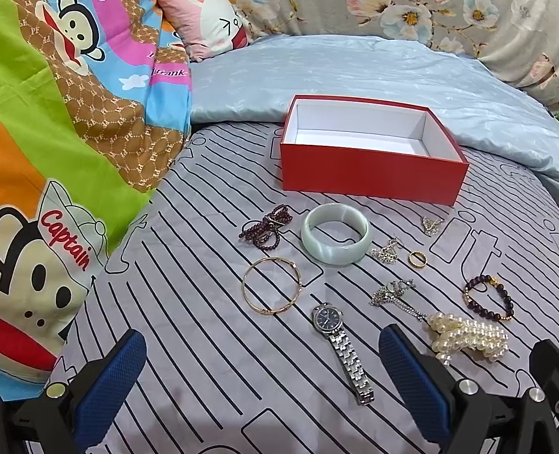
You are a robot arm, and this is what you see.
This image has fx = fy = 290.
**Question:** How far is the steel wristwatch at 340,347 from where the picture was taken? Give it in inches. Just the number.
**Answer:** 8.3

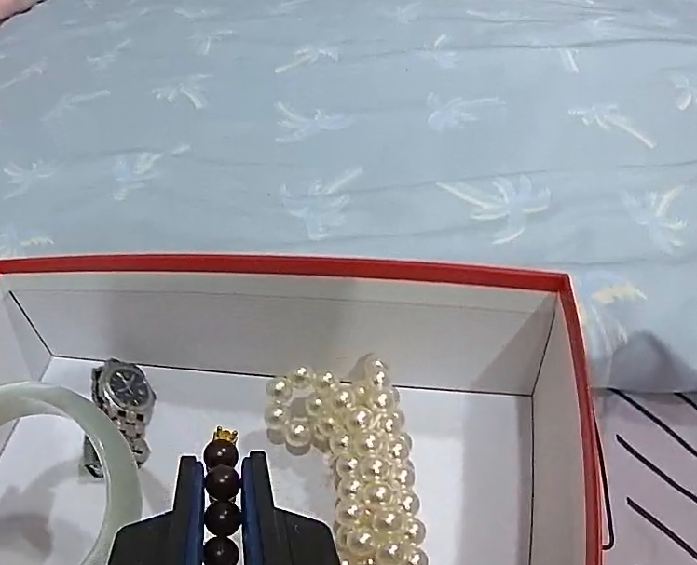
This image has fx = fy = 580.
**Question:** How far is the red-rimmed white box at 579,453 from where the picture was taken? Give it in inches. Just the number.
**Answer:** 5.6

